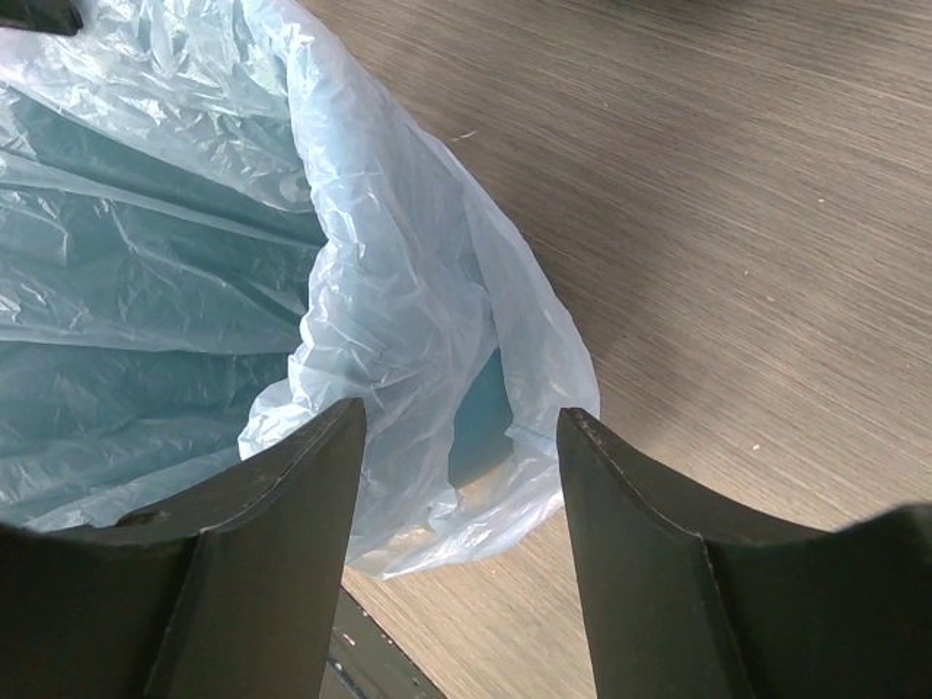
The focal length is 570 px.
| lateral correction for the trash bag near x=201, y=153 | left |
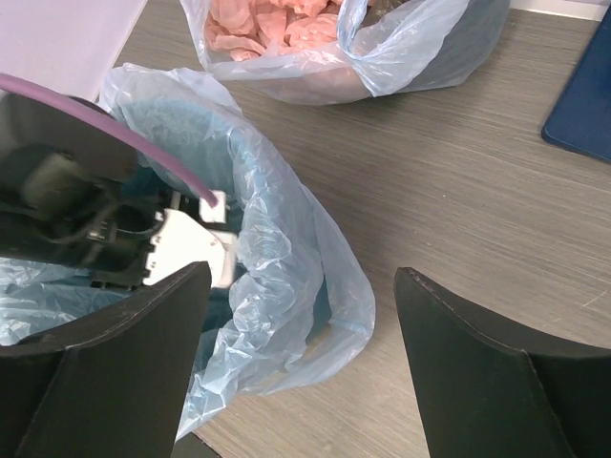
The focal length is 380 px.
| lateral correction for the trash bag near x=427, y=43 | right |
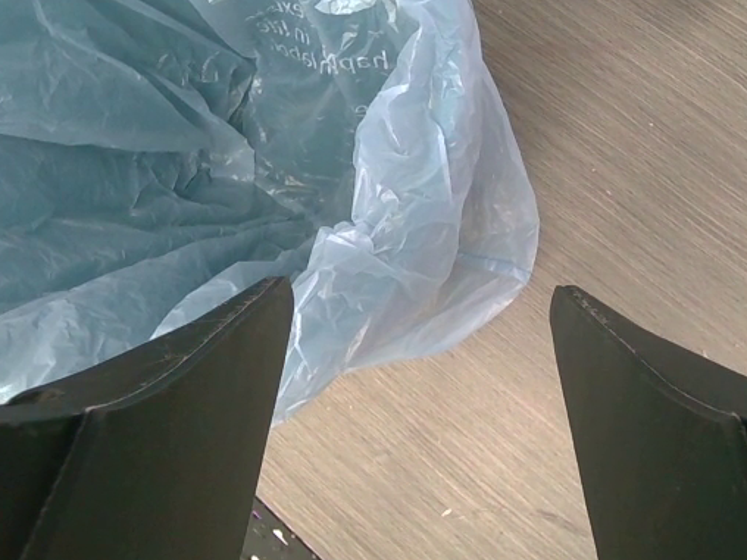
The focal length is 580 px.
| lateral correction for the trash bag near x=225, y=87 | left |
